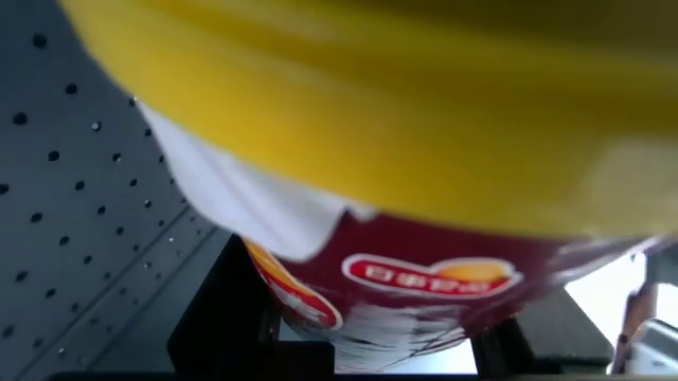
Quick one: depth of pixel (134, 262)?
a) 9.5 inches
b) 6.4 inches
a
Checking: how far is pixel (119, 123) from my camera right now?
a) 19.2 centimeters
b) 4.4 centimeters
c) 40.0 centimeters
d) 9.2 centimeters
a
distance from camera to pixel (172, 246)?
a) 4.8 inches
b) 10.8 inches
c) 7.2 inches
b
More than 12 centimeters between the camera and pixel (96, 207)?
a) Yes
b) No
a
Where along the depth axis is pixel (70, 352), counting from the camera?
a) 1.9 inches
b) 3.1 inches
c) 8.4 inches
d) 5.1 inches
c
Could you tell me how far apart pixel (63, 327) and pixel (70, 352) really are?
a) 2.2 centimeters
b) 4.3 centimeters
a
